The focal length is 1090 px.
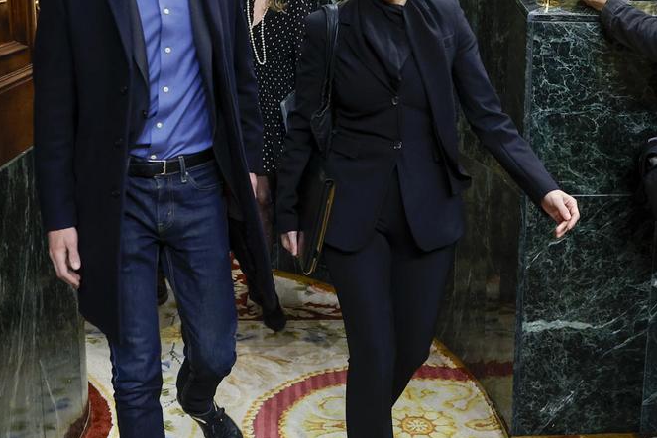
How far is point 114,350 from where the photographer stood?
9.28 feet

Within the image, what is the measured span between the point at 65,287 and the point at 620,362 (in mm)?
1860

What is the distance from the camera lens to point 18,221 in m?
3.00

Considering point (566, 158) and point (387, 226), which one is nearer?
point (387, 226)

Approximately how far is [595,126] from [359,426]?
1.28 m

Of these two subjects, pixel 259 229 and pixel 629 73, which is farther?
pixel 629 73

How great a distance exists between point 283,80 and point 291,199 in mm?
1713

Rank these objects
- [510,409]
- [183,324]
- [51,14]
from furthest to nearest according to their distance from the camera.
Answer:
1. [510,409]
2. [183,324]
3. [51,14]

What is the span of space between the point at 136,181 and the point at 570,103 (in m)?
1.47

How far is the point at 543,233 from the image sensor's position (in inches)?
140

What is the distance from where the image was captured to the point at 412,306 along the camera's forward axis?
2902 millimetres

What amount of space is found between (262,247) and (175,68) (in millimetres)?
546

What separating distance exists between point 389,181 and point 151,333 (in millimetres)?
734

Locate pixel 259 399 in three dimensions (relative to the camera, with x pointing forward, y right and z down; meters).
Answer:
(4.13, -0.26, 0.68)

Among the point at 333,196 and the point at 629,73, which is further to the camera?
the point at 629,73

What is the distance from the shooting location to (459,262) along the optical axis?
14.8ft

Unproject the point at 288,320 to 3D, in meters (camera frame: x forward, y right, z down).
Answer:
(5.01, -0.18, 0.47)

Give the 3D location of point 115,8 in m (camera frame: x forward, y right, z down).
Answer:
(2.57, -0.50, -0.50)

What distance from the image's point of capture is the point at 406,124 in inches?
111

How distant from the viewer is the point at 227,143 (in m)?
2.82

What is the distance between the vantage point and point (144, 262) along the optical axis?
2.82 meters

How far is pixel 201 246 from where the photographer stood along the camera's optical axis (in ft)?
9.41

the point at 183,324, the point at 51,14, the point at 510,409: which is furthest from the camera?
the point at 510,409
